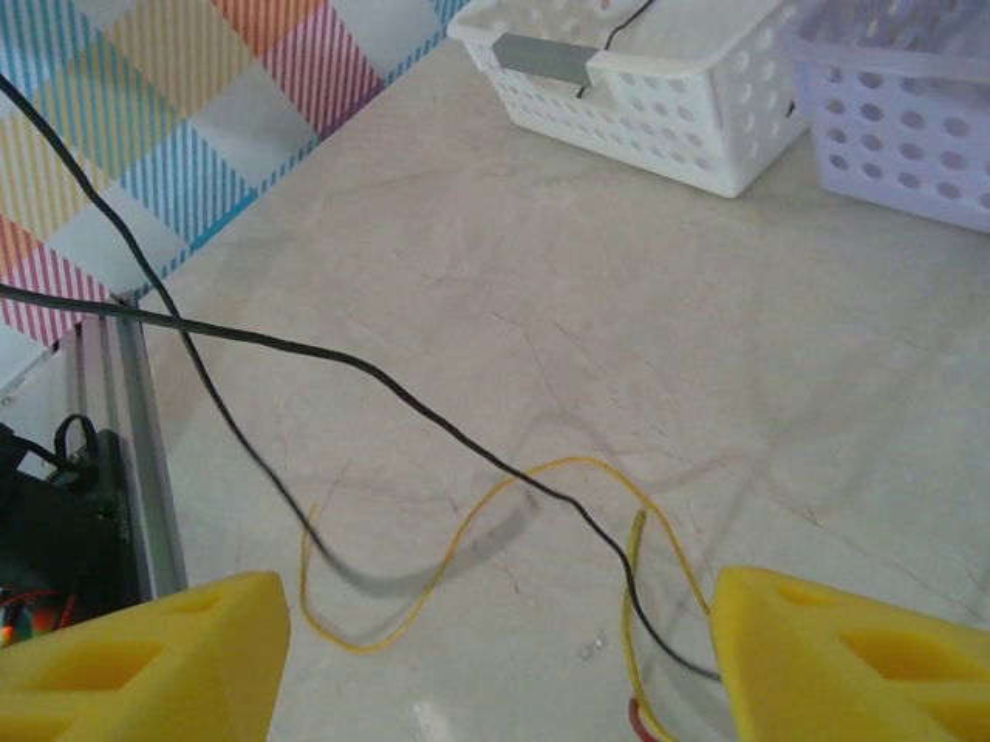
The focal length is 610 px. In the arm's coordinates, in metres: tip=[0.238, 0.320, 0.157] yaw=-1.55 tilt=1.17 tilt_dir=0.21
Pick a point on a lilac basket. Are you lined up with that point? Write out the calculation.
Lilac basket: at (891, 73)
Spot straight below the gripper: (682, 729)
Error right in the picture ~ 0.120 m
Error up in the picture ~ 0.171 m
Picture right, in the arm's axes = (cos(yaw), sin(yaw)) = (cos(-1.55), sin(-1.55)) = (0.021, -1.000)
Picture up, in the arm's axes = (-sin(yaw), cos(yaw)) = (1.000, 0.021)
Move = error right * picture right + error up * picture up = 0.120 * (0.021, -1.000) + 0.171 * (1.000, 0.021) = (0.174, -0.116) m
Goal = tip + move = (0.238, 0.320) + (0.174, -0.116) = (0.412, 0.204) m
Length of the move = sqrt(0.174**2 + (-0.116)**2) = 0.209 m
Lined up (within 0.02 m)? 0.209 >= 0.02, so no
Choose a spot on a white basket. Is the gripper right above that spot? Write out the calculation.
White basket: at (699, 112)
Spot straight below the gripper: (682, 729)
Error right in the picture ~ 0.065 m
Error up in the picture ~ 0.222 m
Picture right, in the arm's axes = (cos(yaw), sin(yaw)) = (cos(-1.55), sin(-1.55)) = (0.021, -1.000)
Picture up, in the arm's axes = (-sin(yaw), cos(yaw)) = (1.000, 0.021)
Move = error right * picture right + error up * picture up = 0.065 * (0.021, -1.000) + 0.222 * (1.000, 0.021) = (0.223, -0.060) m
Goal = tip + move = (0.238, 0.320) + (0.223, -0.060) = (0.461, 0.260) m
Length of the move = sqrt(0.223**2 + (-0.060)**2) = 0.231 m
Lined up (within 0.02 m)? 0.231 >= 0.02, so no
